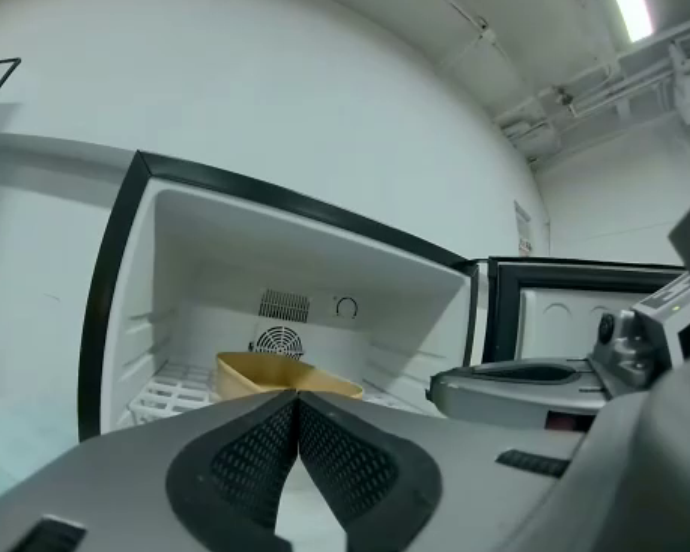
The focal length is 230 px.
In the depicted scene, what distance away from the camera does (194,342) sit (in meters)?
0.294

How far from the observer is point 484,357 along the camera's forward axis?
25.2 centimetres

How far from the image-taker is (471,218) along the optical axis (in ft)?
4.154

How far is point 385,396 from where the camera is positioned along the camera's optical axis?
1.168 ft

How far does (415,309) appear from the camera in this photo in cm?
35.8

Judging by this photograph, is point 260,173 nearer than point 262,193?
No

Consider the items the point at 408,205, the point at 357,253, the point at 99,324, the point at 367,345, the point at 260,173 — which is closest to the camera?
the point at 99,324

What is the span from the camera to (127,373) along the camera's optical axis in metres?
0.127

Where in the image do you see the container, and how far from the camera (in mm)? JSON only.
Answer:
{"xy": [280, 375], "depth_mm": 283}

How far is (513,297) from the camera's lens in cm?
24.8

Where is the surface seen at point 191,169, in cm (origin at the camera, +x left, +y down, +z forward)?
(11.9, -8.7, 14.4)

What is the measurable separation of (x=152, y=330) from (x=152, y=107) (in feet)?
2.537

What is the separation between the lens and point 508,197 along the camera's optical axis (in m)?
1.677

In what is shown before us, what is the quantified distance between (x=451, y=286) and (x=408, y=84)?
4.771 feet

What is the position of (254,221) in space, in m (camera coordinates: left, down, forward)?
(0.078, -0.048, 0.184)

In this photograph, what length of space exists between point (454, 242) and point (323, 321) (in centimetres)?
98.6

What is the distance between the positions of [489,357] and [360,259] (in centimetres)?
19.4

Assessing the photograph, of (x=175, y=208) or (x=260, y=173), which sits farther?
(x=260, y=173)
